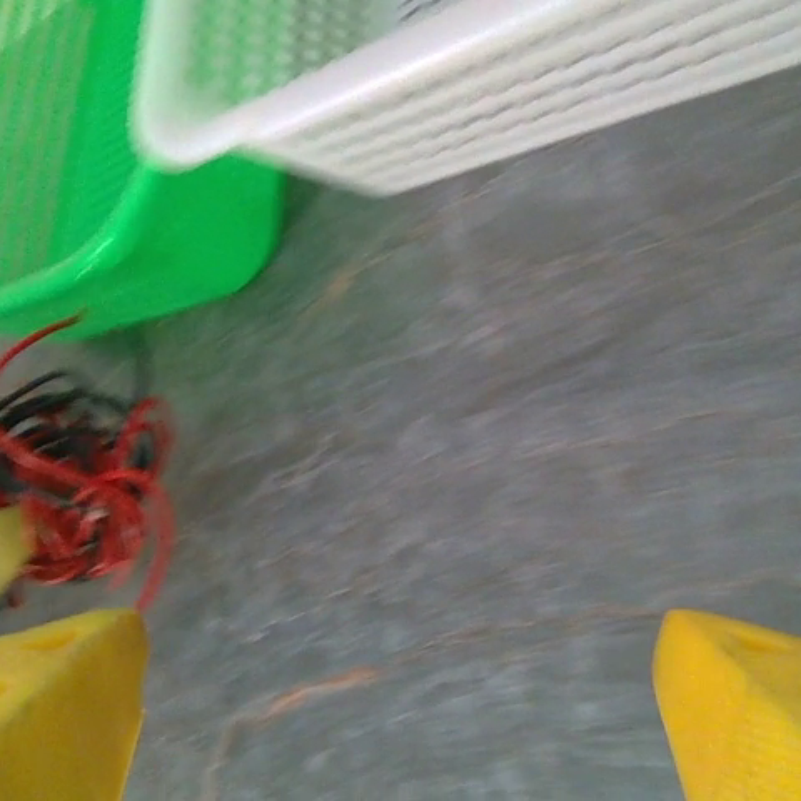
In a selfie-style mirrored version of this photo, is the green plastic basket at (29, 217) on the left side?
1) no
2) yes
1) no
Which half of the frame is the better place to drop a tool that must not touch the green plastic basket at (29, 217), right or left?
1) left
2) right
2) right
